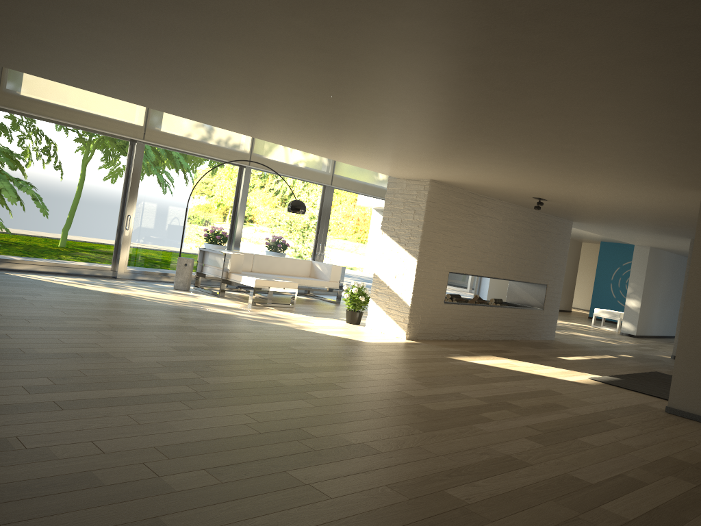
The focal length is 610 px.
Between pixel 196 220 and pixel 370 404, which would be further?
pixel 196 220

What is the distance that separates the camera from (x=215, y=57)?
3404 mm

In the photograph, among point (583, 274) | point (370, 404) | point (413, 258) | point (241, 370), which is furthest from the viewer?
point (583, 274)

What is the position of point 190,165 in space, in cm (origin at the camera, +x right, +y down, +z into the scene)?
(-255, -143, 967)

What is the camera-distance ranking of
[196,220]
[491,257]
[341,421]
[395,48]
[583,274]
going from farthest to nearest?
[583,274]
[196,220]
[491,257]
[341,421]
[395,48]

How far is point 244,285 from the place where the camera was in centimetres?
849

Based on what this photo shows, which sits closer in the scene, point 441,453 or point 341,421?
point 441,453

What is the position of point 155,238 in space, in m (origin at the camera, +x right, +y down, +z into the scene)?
(-3.02, -0.27, 9.41)

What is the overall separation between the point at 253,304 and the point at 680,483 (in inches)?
234

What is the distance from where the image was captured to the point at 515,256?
8797 millimetres

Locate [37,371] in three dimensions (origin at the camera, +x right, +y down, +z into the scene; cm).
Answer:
(-186, 69, 362)

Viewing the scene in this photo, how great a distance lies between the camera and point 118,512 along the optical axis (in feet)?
6.82

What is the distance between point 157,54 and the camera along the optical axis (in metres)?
3.53

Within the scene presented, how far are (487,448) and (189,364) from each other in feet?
7.11

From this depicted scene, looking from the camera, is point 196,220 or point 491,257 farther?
point 196,220

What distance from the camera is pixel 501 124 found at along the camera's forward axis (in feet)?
13.0

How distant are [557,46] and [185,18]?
5.47 feet

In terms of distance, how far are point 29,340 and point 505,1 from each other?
392 cm

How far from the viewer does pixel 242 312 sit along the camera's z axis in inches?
296

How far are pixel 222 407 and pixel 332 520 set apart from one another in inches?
53.8

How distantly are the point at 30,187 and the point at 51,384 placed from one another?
5716 mm

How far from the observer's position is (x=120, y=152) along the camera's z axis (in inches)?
353

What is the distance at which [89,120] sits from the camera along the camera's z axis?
838cm
